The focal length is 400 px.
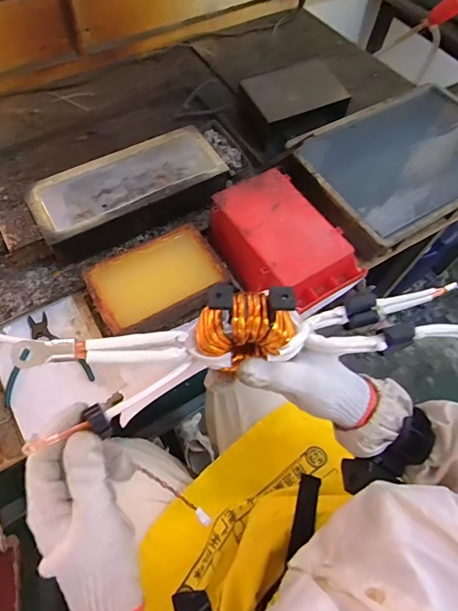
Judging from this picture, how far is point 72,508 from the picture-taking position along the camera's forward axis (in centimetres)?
30.1

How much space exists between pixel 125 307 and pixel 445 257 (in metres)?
1.371

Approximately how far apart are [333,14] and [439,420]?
165.5 cm

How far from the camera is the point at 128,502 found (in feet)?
1.927

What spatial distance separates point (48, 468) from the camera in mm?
302

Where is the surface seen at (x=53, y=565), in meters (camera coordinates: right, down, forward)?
(-0.126, 0.183, 0.296)

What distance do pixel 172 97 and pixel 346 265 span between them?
0.594 meters

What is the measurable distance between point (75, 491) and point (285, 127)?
0.829 m

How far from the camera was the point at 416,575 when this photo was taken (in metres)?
0.254

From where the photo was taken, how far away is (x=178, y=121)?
34.49 inches

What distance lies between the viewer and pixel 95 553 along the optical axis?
0.959 feet

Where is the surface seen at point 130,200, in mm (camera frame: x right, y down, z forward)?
(-170, -181, 672)

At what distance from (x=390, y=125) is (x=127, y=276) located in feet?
3.726

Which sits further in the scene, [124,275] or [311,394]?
[124,275]

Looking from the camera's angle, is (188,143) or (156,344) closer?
(156,344)

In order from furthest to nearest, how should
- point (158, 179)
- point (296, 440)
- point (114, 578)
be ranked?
point (158, 179), point (296, 440), point (114, 578)

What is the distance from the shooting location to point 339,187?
70.90 inches

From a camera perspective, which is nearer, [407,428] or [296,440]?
[407,428]

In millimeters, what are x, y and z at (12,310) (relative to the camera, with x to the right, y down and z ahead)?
(-357, 7, 651)

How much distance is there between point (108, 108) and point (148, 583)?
0.925 meters

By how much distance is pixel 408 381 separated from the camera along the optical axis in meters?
1.572

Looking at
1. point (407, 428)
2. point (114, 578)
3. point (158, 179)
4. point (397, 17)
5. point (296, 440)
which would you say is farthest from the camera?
point (397, 17)

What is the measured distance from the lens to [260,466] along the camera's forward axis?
0.619 metres
